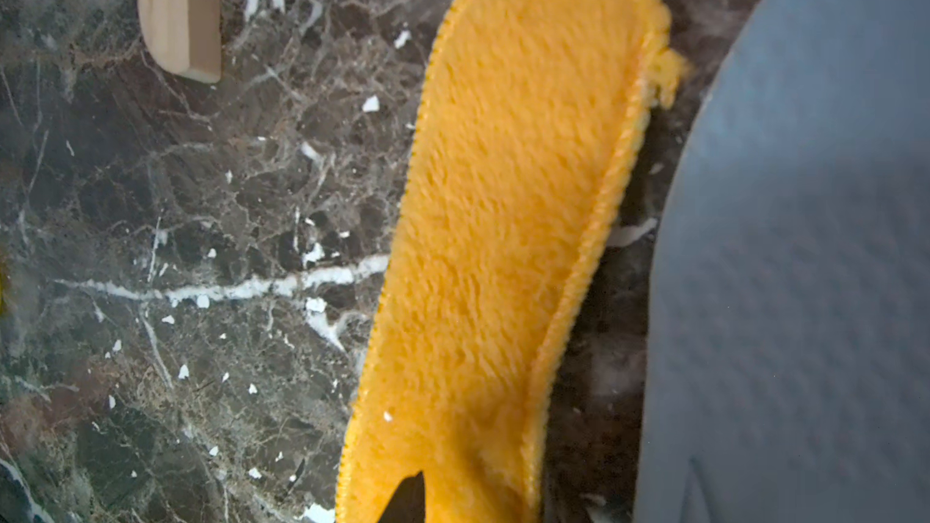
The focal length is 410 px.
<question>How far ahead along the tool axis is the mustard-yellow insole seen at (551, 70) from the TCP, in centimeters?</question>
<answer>4.0</answer>
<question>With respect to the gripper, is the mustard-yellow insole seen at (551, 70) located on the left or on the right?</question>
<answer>right</answer>
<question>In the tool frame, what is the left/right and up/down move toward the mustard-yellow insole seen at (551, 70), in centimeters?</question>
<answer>right by 1.6, up by 8.2</answer>
